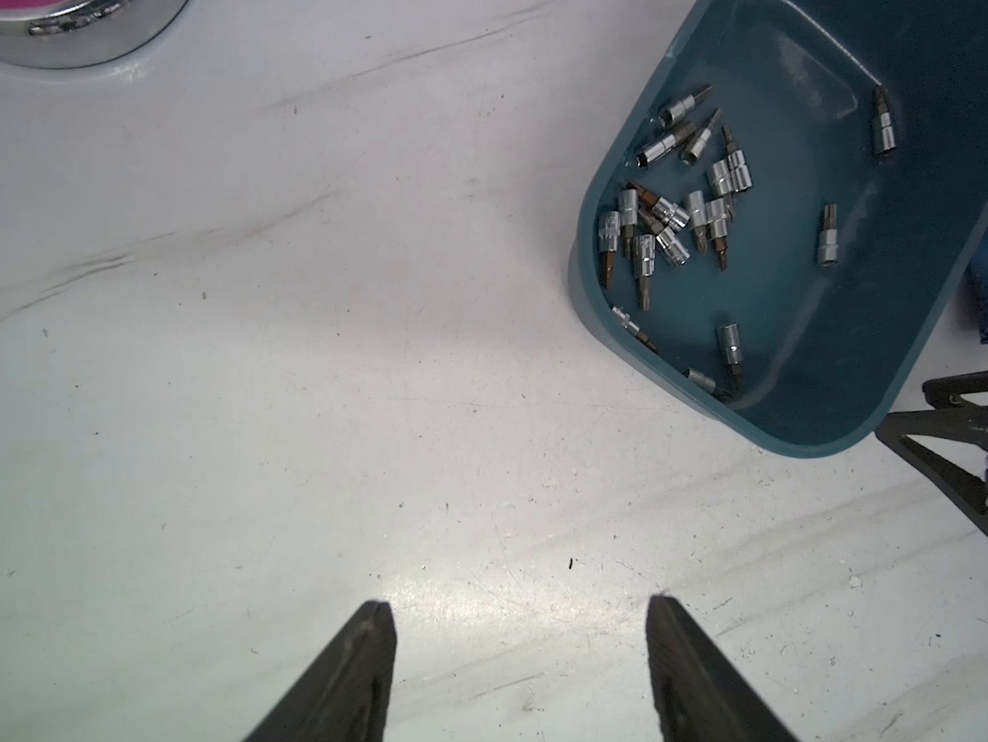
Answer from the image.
Are my finger tips less than 390 mm off from the teal storage box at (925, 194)?
=> yes
